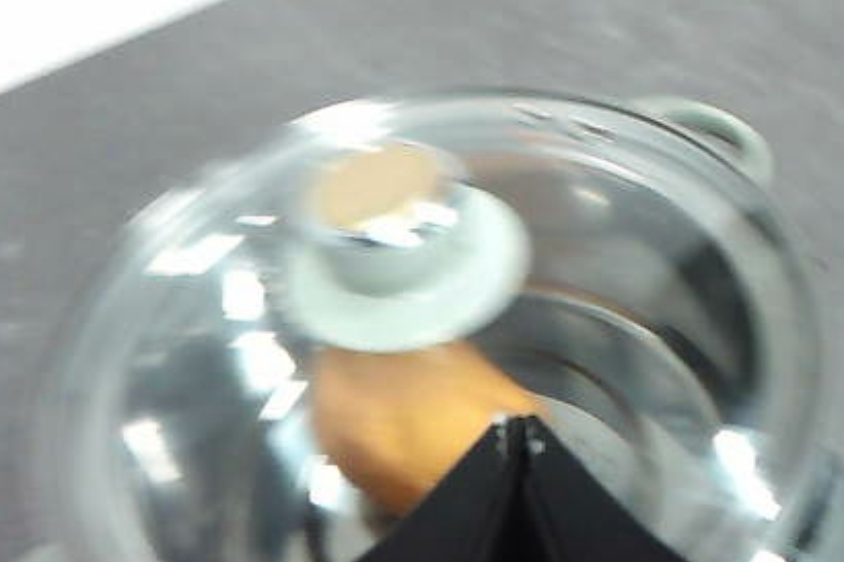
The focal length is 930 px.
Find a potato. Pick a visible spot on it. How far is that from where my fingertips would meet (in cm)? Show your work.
Where the fingertips would meet: pixel (517, 447), depth ≈ 13.3 cm
Potato: pixel (410, 420), depth ≈ 26.6 cm
Ahead = object depth − fingertip depth = 26.6 − 13.3 = 13.3 cm
Right of the fingertips ≈ -3.0 cm
Down from the fingertips ≈ 1.9 cm
Distance = √(ahead² + right² + down²) = √(13.3² + (-3.0)² + 1.9²) = 13.8 cm
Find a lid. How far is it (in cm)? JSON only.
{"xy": [441, 322], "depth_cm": 25.0}
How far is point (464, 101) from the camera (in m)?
0.368
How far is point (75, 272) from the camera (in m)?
0.548
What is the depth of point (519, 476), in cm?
11.1
